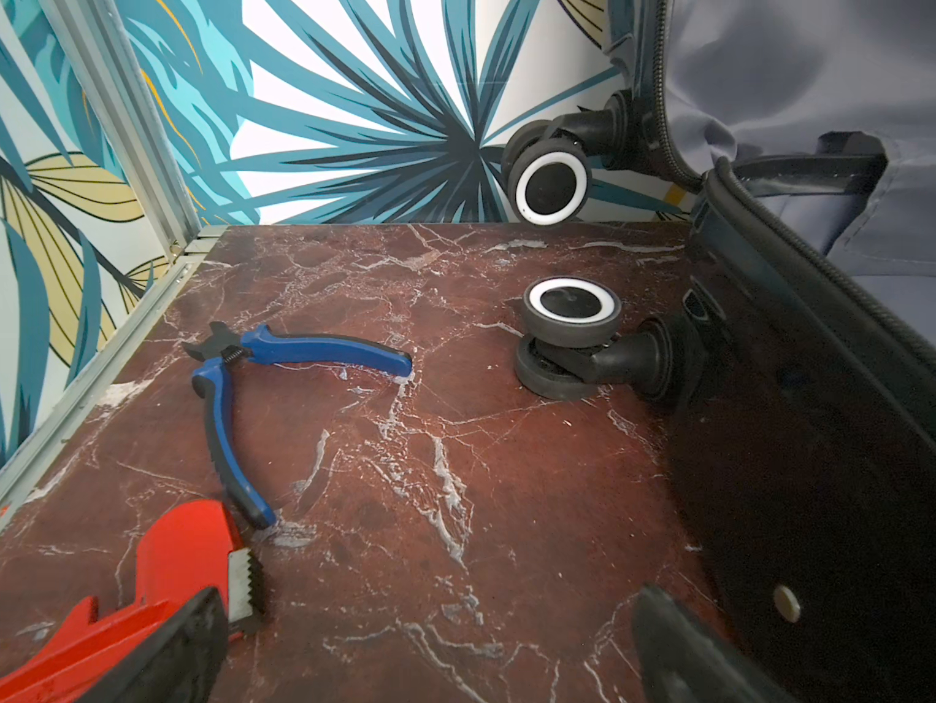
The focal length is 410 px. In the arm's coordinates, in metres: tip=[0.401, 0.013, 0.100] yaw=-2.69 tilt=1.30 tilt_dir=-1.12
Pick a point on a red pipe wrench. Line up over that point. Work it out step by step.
Red pipe wrench: at (108, 625)
Where the gripper would land: (427, 694)
Error right in the image ~ -0.120 m
Error up in the image ~ 0.017 m
Image right, in the arm's axes = (cos(yaw), sin(yaw)) = (cos(-2.69), sin(-2.69)) = (-0.900, -0.436)
Image up, in the arm's axes = (-sin(yaw), cos(yaw)) = (0.436, -0.900)
Move = error right * image right + error up * image up = -0.120 * (-0.900, -0.436) + 0.017 * (0.436, -0.900) = (0.115, 0.037) m
Target = tip + move = (0.401, 0.013) + (0.115, 0.037) = (0.516, 0.050) m
Length of the move = sqrt(0.115**2 + 0.037**2) = 0.121 m
Lined up already (within 0.02 m)? 0.121 >= 0.02, so no
